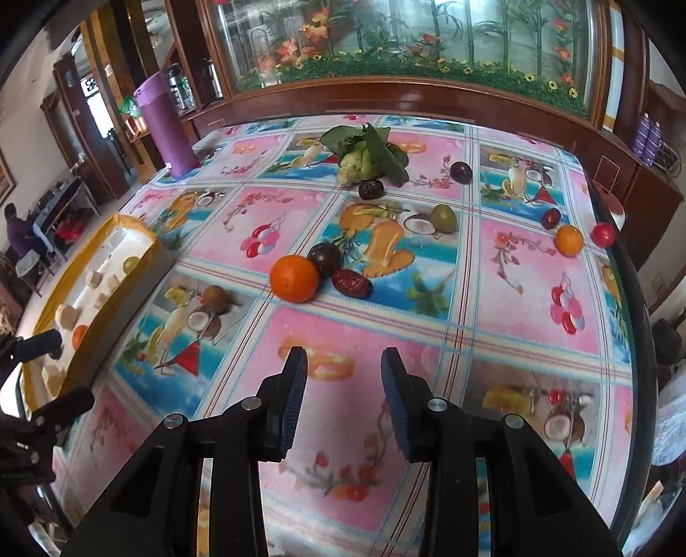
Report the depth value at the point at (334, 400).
6.0 inches
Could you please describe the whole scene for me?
A robot gripper with two black fingers reaches over a table covered with a colourful, fruit-patterned cloth. Various fruits and a leafy green item are spread across the table, with a purple bottle and a yellow-edged tray holding small pieces towards the left. Behind the table is a wooden-framed panel decorated with plants and flowers.
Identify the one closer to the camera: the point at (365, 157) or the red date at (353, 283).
the red date
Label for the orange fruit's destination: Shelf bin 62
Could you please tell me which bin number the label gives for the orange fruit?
Shelf bin 62
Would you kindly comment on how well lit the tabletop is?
The tabletop is brightly lit, so the objects on it are easy to see.
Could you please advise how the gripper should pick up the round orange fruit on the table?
Close the fingers gently around its sides so that it is neither bruised nor allowed to roll away.
